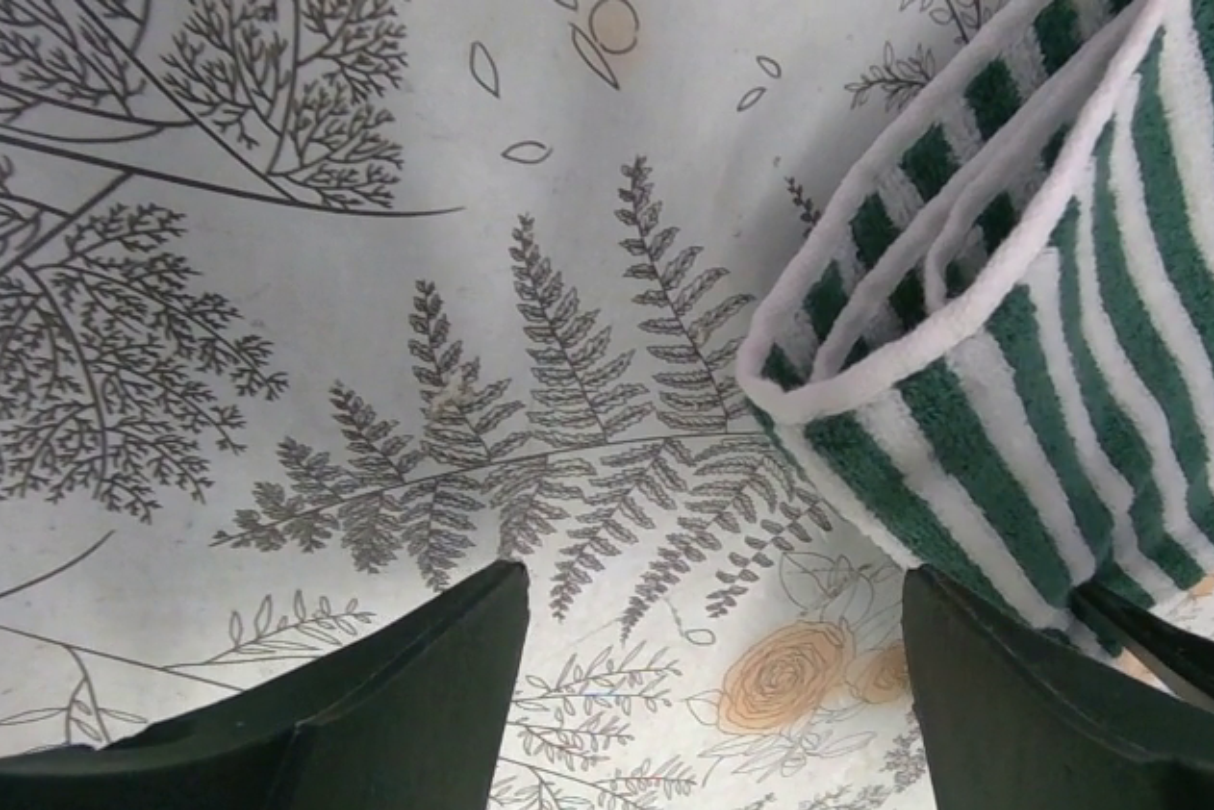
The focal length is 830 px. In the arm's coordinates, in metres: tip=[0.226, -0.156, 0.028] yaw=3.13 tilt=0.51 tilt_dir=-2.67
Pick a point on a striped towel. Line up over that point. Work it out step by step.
Striped towel: pixel (1139, 289)
Where the gripper would land: (659, 500)
Error right in the image ≈ 0.103 m
Error up in the image ≈ 0.033 m
Image right, in the arm's axes = (cos(yaw), sin(yaw)) = (cos(3.13), sin(3.13)) = (-1.000, 0.012)
Image up, in the arm's axes = (-sin(yaw), cos(yaw)) = (-0.012, -1.000)
Move = error right × image right + error up × image up = 0.103 × (-1.000, 0.012) + 0.033 × (-0.012, -1.000) = (-0.103, -0.032) m
Target = tip + move = (0.226, -0.156) + (-0.103, -0.032) = (0.123, -0.188) m
Length of the move = √((-0.103)² + (-0.032)²) = 0.108 m
Lined up before moving (within 0.02 m)? 0.108 ≥ 0.02, so no
